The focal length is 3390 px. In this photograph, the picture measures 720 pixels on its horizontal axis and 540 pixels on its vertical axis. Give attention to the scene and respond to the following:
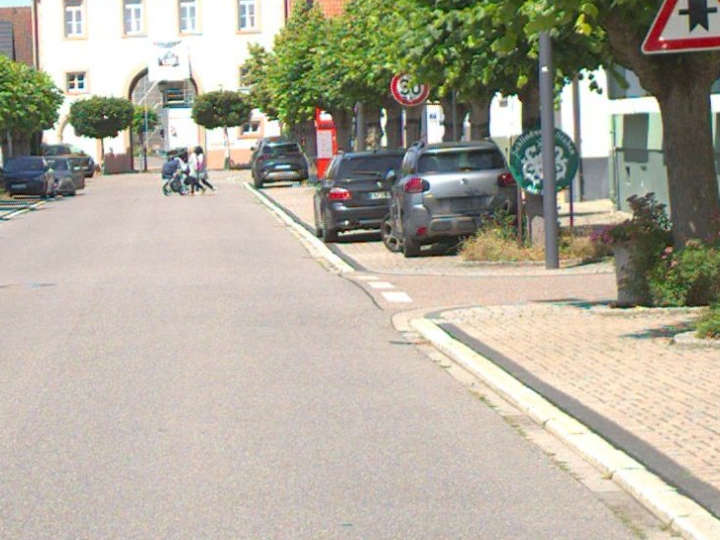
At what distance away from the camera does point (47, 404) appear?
2068 cm

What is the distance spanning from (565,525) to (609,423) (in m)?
4.53

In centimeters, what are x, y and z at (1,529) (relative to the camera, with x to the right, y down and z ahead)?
(-148, 106, 1399)

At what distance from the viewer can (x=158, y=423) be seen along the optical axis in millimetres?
19200

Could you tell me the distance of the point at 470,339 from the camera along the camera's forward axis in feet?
92.2

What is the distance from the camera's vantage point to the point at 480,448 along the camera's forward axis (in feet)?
58.8

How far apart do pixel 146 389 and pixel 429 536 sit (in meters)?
8.58

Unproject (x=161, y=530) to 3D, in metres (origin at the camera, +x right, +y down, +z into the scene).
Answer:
(-0.81, 1.06, 13.92)

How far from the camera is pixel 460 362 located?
25.4 m

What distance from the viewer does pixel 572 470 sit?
54.9ft

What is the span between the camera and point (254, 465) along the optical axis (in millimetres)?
16807

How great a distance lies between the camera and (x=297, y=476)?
16.3 meters

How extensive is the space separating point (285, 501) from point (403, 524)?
99 cm

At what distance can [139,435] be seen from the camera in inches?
729

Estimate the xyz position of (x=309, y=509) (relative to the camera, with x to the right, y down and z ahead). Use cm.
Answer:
(-22, 103, 1473)

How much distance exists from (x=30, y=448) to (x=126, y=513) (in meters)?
3.26

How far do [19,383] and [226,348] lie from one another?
436cm
